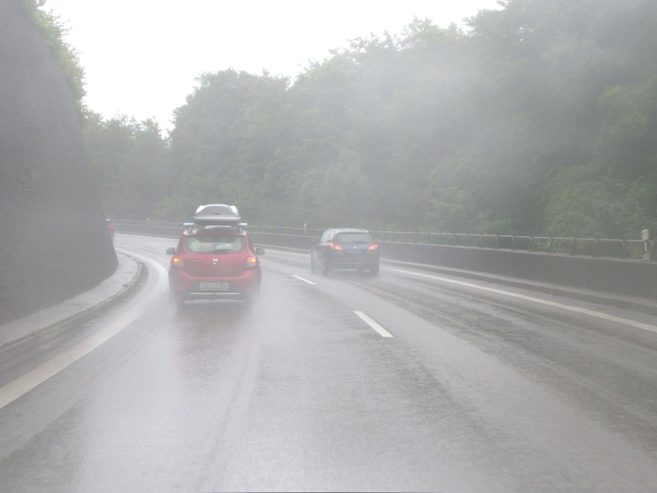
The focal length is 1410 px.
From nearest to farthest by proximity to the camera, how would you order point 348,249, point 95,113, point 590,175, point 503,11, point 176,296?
point 176,296
point 348,249
point 590,175
point 95,113
point 503,11

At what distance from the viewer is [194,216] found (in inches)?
981

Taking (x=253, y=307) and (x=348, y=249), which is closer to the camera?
(x=253, y=307)

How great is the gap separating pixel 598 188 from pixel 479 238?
52.5 feet

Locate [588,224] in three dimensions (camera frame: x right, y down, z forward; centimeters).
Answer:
(848, -71, 4603)

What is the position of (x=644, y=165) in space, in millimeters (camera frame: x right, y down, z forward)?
(11658, -2950, 51968)

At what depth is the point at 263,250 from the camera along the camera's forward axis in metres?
25.1

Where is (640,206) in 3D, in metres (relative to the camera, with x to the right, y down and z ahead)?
(10.02, -1.27, 45.31)

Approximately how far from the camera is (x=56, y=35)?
128ft

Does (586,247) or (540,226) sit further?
(540,226)

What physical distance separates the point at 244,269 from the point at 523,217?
46167mm

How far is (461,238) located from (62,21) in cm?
2978

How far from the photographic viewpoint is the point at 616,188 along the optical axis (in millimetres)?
46611

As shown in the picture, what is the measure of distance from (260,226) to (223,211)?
3.44 ft

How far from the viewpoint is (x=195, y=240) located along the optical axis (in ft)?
82.3

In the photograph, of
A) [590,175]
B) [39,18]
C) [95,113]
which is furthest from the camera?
[95,113]

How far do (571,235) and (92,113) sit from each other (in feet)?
68.6

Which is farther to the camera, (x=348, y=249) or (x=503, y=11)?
(x=503, y=11)

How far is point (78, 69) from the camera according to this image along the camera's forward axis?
4459 centimetres

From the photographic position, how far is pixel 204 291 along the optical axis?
24861mm

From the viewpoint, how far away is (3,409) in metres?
11.8

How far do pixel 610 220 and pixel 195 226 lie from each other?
24372 millimetres

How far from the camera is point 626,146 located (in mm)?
49803
